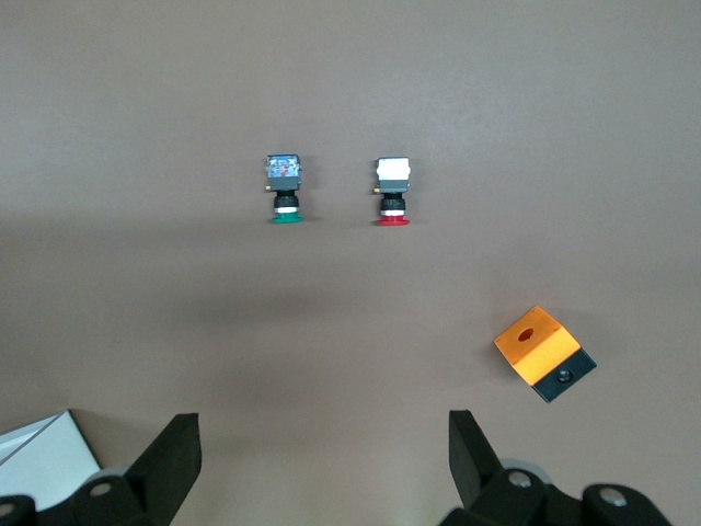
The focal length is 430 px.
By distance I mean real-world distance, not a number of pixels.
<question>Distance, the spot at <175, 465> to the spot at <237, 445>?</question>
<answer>519 mm</answer>
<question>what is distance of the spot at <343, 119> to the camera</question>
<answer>491 mm</answer>
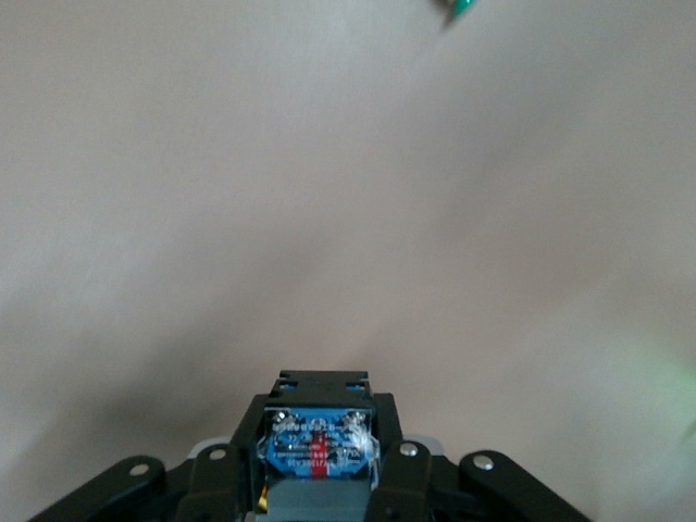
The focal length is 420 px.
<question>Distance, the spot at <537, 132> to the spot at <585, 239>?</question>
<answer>122 mm</answer>
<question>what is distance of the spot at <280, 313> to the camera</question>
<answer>388 mm</answer>
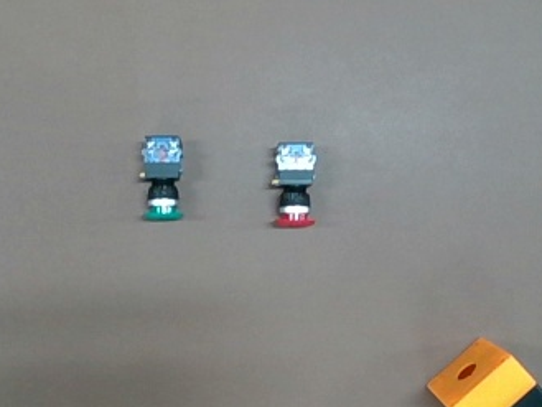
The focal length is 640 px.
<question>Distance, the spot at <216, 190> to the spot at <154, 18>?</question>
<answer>177 mm</answer>
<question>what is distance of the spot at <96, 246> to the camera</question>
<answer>618 mm</answer>
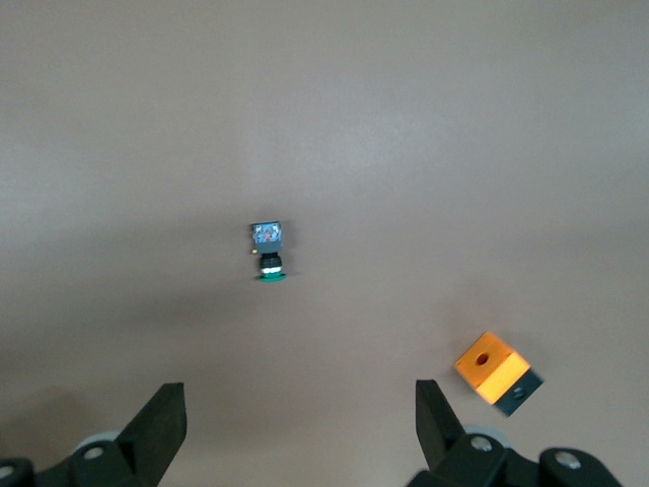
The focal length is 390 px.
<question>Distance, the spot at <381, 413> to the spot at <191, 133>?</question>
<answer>485 mm</answer>
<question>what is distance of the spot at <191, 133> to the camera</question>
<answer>505 mm</answer>
